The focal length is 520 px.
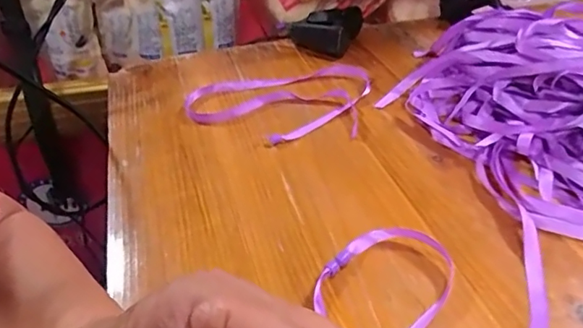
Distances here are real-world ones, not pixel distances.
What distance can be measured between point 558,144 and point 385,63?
217 millimetres

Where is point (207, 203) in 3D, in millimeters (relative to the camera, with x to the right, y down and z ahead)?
(-65, 31, 406)

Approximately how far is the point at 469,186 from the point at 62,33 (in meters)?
0.51

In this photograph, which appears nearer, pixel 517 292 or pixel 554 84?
pixel 517 292

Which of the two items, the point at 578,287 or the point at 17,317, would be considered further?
the point at 578,287

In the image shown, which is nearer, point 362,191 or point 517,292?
point 517,292

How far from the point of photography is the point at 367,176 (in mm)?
421

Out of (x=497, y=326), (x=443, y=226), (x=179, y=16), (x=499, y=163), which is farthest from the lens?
(x=179, y=16)

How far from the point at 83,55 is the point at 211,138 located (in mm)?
285

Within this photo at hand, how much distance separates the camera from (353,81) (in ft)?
1.78

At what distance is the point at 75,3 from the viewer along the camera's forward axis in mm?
618

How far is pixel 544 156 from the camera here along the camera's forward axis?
403 millimetres

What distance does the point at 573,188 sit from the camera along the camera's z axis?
1.265 feet

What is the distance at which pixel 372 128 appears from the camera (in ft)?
1.57

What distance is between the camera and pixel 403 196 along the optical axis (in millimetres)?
400

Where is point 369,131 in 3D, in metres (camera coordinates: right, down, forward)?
(0.072, -0.030, 0.476)

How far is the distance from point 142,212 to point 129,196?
25 mm

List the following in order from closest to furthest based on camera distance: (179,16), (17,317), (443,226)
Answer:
(17,317) → (443,226) → (179,16)

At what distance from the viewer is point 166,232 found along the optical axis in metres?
0.38

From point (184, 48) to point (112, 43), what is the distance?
0.09 metres

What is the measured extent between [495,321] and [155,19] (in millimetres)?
539

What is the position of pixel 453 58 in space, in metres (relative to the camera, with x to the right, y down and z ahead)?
(0.154, -0.101, 0.492)

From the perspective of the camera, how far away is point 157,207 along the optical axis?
1.347 ft
